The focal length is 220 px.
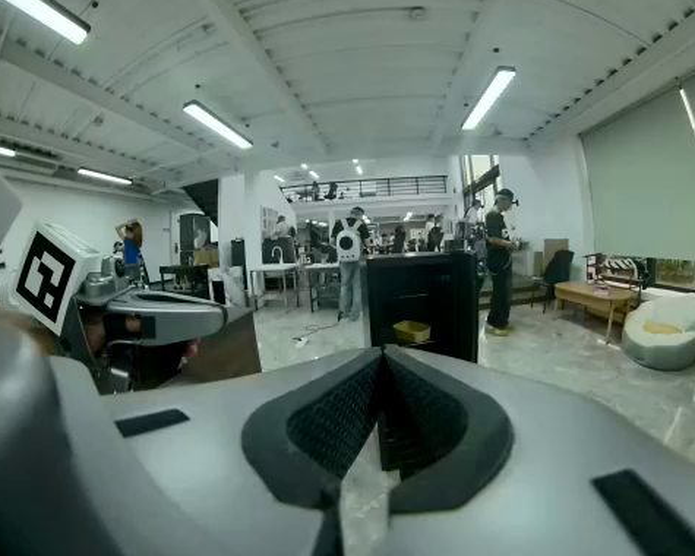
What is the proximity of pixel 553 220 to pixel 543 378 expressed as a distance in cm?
285.9

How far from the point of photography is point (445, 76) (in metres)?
1.646

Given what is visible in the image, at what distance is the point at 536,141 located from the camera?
254.5 cm

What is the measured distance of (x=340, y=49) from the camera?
138.5 centimetres

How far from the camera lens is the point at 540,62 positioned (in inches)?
41.17

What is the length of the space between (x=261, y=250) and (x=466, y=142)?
4364mm

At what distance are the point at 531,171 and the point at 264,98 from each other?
4.579m

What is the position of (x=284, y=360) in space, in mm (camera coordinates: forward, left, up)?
(2275, 652, -855)

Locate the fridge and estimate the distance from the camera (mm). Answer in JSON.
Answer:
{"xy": [423, 296], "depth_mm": 973}

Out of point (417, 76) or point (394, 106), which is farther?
point (394, 106)

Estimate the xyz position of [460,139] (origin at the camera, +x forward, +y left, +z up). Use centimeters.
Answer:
(312.4, -198.0, 244.6)

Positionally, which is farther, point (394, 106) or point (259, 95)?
point (394, 106)

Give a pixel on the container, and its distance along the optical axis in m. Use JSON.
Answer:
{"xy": [414, 334], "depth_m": 0.917}

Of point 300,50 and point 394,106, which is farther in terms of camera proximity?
point 394,106

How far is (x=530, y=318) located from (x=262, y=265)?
4.460m

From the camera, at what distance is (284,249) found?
14.545 ft

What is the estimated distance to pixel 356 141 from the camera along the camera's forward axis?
11.221ft

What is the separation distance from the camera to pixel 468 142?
3.115 meters

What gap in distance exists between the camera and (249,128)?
275.5 cm
